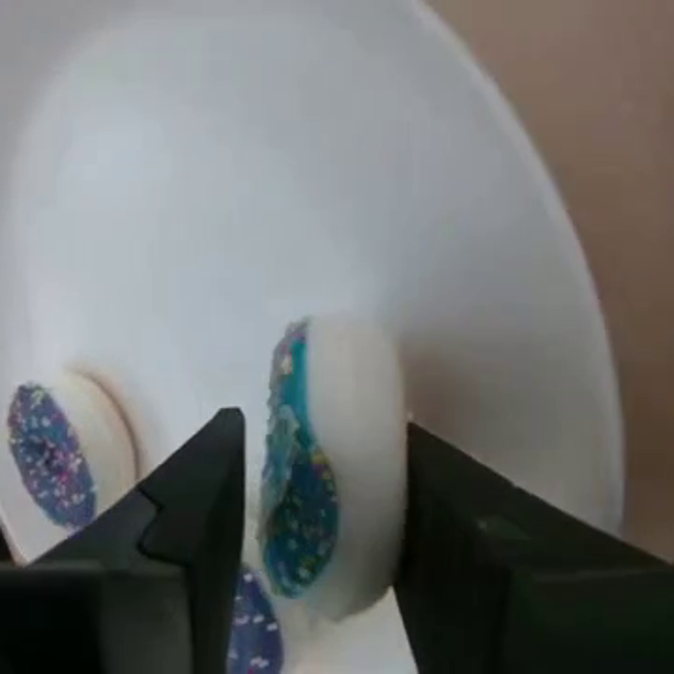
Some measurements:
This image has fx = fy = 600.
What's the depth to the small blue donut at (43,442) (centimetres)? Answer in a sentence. The small blue donut at (43,442) lies at roughly 17.2 centimetres from the camera.
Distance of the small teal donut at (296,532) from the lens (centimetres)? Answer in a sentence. Measured from the camera, the small teal donut at (296,532) is 9.0 centimetres away.
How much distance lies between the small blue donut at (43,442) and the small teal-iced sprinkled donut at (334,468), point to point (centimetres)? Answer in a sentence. In the real scene, the small blue donut at (43,442) and the small teal-iced sprinkled donut at (334,468) are separated by 11.4 centimetres, point to point.
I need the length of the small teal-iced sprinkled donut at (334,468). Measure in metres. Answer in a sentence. Measured end to end, the small teal-iced sprinkled donut at (334,468) is approximately 0.045 metres.
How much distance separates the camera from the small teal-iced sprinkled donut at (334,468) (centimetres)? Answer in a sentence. The distance from the camera to the small teal-iced sprinkled donut at (334,468) is 8.4 centimetres.
